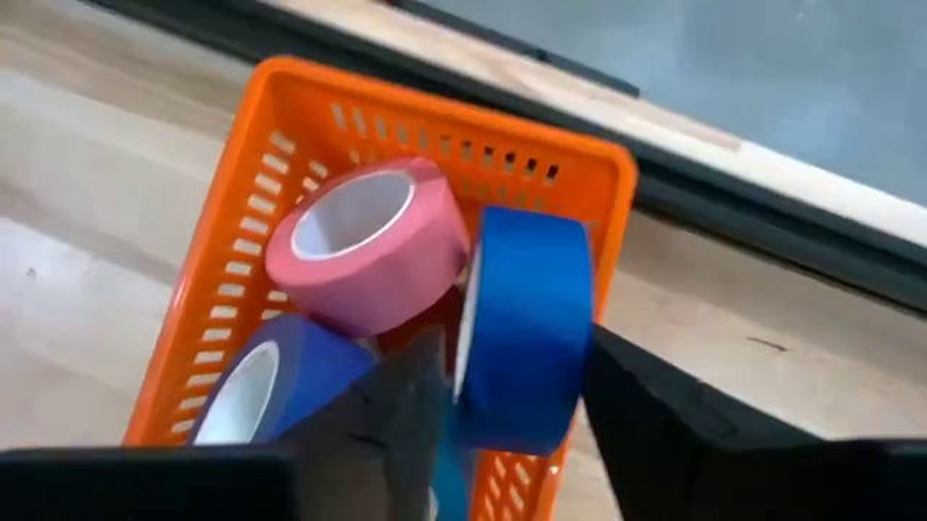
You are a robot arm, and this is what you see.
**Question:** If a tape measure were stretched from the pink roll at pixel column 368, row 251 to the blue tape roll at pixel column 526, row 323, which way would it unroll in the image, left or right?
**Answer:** right

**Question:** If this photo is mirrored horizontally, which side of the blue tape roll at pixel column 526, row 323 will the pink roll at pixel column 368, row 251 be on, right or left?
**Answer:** right

